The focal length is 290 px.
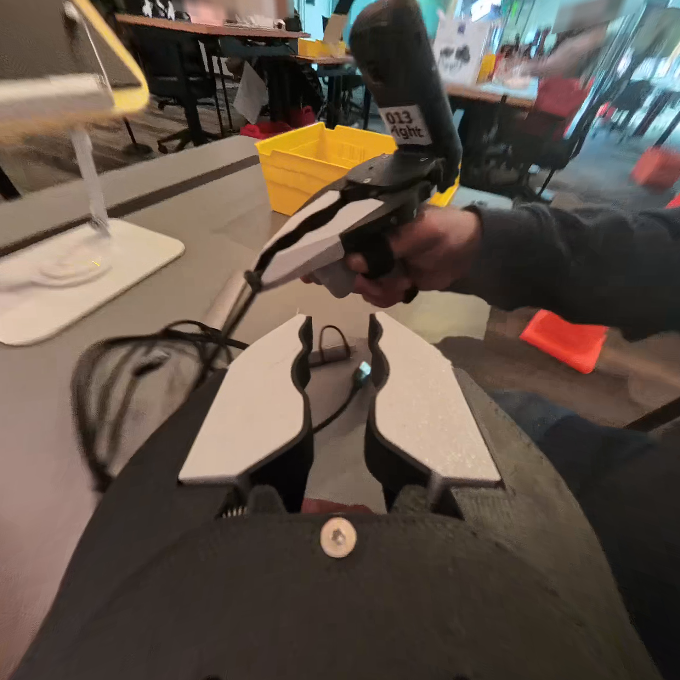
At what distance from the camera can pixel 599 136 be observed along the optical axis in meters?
4.404

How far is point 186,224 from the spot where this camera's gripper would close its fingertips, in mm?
442

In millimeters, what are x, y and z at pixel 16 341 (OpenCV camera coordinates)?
(-319, 2, 281)

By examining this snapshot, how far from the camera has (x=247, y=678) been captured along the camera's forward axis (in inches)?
1.42

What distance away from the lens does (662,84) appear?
12.097ft

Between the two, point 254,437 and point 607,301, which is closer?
point 254,437

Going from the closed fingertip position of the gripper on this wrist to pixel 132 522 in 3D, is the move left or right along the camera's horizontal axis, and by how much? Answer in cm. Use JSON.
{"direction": "left", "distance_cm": 4.0}

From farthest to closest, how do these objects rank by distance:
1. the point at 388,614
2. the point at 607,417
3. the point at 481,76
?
the point at 481,76
the point at 607,417
the point at 388,614

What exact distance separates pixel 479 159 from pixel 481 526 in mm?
3186

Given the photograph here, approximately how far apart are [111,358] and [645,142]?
6.825 m

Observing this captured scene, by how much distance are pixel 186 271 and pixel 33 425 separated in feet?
0.734

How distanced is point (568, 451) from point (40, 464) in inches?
17.26

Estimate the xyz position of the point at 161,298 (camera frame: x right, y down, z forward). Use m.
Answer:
(-0.214, -0.049, 0.341)

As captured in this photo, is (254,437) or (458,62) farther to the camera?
(458,62)

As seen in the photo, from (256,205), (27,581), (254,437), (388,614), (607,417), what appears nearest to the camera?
(388,614)

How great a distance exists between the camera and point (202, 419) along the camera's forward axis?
0.075m

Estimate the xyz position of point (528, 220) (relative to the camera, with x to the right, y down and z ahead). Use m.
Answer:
(0.157, -0.100, 0.237)

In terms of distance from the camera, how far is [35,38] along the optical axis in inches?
10.38

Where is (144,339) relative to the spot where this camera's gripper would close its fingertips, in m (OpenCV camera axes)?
(-0.205, 0.010, 0.156)

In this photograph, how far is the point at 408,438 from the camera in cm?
7.0

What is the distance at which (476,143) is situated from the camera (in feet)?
7.965

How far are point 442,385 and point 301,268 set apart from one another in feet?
0.430

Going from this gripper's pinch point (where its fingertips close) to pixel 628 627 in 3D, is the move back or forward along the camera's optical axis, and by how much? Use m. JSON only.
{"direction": "back", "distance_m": 0.100}

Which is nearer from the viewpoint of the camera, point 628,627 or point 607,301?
point 628,627

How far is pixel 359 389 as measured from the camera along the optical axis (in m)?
0.276

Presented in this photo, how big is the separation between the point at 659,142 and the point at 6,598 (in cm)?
631.9

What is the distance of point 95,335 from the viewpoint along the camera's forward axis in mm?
298
